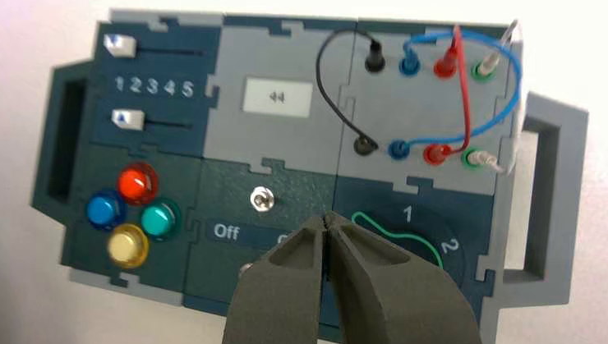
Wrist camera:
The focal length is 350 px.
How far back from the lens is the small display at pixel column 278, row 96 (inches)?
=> 9.7 in.
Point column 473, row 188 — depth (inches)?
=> 8.6 in.
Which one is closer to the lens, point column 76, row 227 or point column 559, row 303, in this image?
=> Point column 559, row 303.
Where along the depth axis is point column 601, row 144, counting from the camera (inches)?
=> 11.0 in.
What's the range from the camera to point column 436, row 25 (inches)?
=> 8.9 in.
